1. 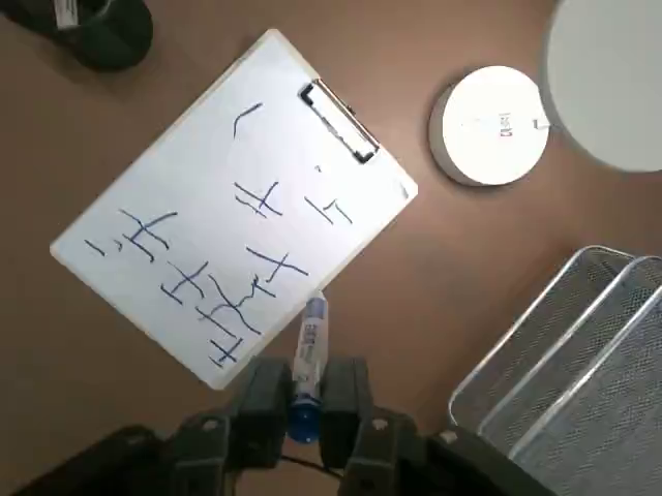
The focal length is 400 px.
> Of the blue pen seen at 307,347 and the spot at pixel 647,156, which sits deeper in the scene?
the spot at pixel 647,156
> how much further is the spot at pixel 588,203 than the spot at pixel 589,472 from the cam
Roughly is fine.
0.07 meters
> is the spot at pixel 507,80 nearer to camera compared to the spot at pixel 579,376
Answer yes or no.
no
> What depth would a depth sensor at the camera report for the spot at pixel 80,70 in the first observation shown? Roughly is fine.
0.37 meters
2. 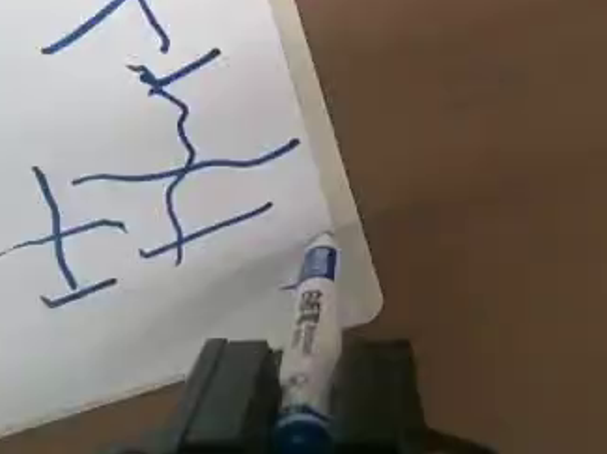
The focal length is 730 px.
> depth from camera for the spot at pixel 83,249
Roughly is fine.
0.28 meters
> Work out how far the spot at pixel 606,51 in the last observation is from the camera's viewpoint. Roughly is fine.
0.26 meters
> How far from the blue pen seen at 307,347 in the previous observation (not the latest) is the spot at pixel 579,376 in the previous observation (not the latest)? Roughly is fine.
0.27 meters
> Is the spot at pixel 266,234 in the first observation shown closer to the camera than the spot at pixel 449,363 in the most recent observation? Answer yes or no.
no
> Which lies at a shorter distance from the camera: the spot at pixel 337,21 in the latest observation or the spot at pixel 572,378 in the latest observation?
the spot at pixel 337,21 in the latest observation
